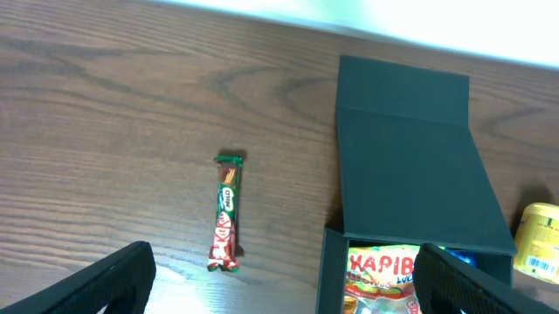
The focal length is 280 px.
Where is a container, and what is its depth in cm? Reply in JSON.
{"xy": [536, 238], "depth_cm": 36.1}
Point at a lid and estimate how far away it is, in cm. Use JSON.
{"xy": [420, 200], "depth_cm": 33.2}
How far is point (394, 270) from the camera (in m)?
0.353
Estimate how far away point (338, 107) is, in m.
0.394
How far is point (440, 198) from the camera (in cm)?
33.7
